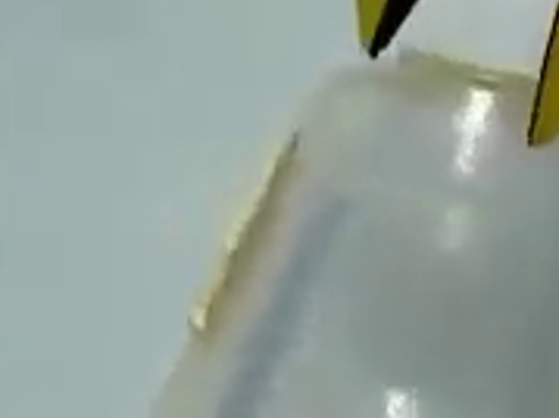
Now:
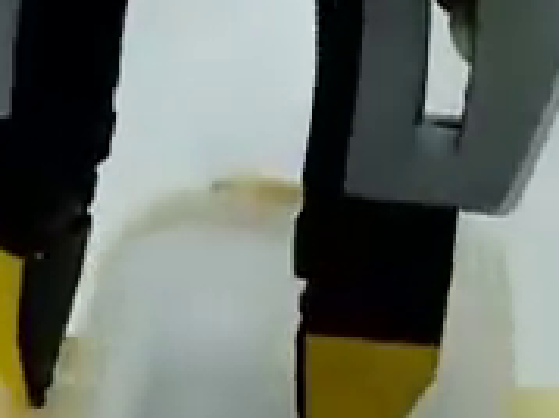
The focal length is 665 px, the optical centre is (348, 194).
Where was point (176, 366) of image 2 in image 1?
[340, 210]
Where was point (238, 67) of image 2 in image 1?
out of view
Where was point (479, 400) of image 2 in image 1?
out of view
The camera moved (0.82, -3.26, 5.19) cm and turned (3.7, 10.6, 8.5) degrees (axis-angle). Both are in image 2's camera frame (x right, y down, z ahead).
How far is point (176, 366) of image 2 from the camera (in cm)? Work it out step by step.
Match in image 1: (340, 210)
Lens distortion: too large to triangulate
Depth ≈ 22.7 cm
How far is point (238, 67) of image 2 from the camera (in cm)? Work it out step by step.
Match in image 1: out of view, so can't triangulate
Depth ≈ 33.8 cm
